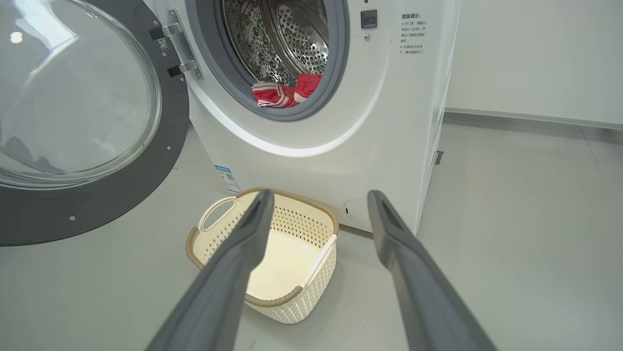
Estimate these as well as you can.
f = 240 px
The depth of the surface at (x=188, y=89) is 20.7 in.
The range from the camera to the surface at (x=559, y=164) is 26.1 in.
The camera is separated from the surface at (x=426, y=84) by 12.4 in.
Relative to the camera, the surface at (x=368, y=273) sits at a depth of 20.3 in.
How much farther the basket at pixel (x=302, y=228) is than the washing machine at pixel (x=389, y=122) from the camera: 7.2 in.
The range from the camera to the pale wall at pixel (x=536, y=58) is 24.9 in.
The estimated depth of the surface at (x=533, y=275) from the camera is 17.7 in.
